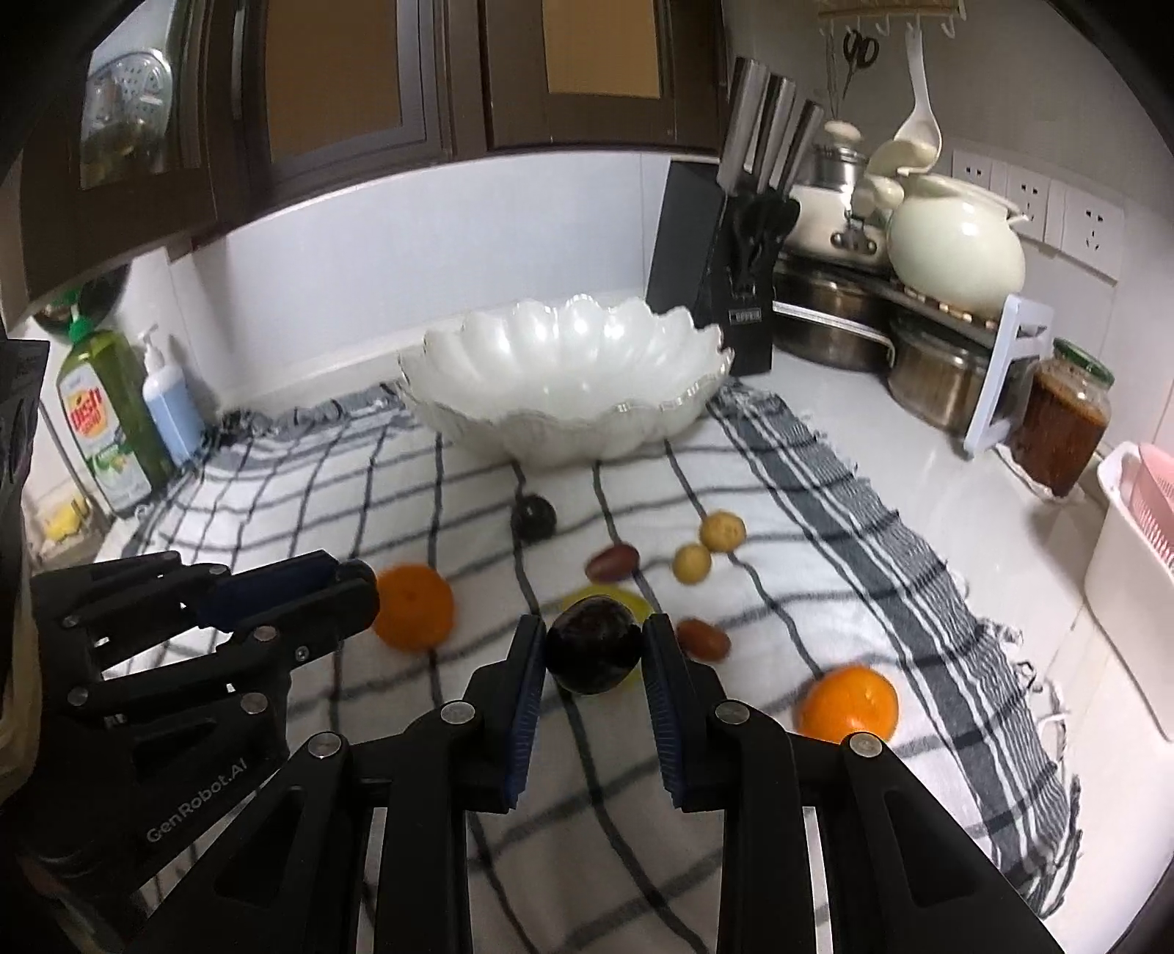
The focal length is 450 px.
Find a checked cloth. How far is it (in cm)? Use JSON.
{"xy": [593, 866], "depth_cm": 13.4}
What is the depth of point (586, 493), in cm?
31.0
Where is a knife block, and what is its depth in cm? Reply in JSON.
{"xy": [690, 273], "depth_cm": 40.0}
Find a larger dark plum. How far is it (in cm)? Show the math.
Location: (593, 643)
Edges: (561, 614), (625, 678)
Size in pixels = √((625 − 561)² + (678 − 614)²) = 91 px
Real size ≈ 2.4 cm
Distance from the camera = focal length × real size / size in pixels = 450 × 2.4 / 91 = 11.9 cm
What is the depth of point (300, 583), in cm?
13.1
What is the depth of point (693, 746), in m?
0.070
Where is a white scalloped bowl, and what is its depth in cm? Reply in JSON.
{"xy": [540, 385], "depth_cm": 43.2}
